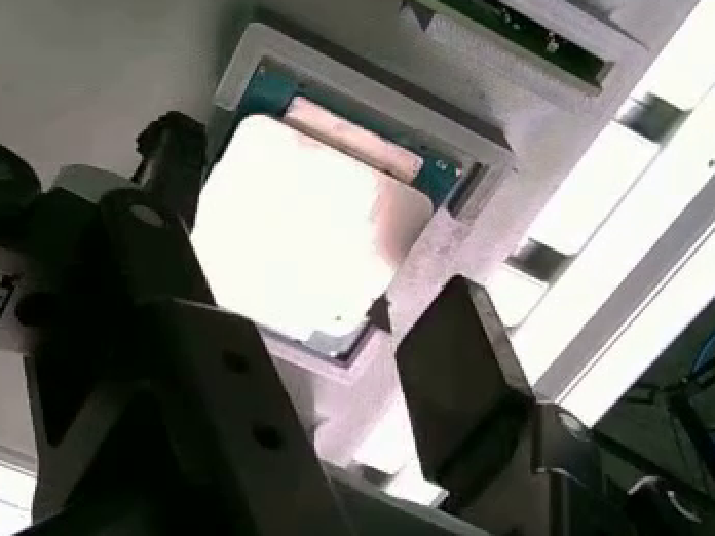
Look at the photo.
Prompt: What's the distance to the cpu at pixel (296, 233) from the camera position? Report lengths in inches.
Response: 6.5 in

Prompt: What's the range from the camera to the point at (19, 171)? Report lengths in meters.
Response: 0.105 m

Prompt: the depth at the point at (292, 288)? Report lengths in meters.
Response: 0.172 m

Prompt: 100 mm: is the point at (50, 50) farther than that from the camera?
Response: yes

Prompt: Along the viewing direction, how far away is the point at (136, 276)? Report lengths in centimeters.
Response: 9.8 cm

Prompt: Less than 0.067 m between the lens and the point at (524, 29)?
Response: no

